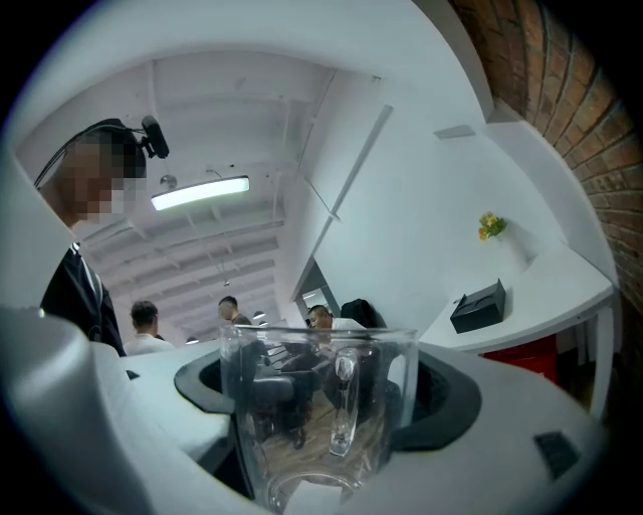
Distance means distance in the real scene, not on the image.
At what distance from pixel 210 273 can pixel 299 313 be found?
300.5 centimetres

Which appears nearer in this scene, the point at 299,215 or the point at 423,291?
the point at 423,291

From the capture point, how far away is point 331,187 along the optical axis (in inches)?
62.96

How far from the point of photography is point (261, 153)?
169.7 cm

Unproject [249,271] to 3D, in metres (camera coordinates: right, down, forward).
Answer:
(-2.272, 0.387, 4.482)

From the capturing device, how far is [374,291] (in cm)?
152.9

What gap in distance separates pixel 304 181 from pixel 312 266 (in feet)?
5.30

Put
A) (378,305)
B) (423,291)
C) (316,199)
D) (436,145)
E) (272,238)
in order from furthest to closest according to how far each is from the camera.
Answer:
1. (272,238)
2. (316,199)
3. (378,305)
4. (423,291)
5. (436,145)

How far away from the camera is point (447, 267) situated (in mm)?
848

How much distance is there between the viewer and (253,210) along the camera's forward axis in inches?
108.23

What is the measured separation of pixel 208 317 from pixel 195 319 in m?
0.52

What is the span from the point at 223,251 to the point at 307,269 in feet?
7.24

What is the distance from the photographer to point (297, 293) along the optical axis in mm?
4370

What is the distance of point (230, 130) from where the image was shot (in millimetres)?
1298

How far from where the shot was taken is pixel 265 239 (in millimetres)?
3890

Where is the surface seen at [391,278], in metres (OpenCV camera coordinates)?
(0.625, 0.176, 1.300)

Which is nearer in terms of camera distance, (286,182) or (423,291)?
(423,291)
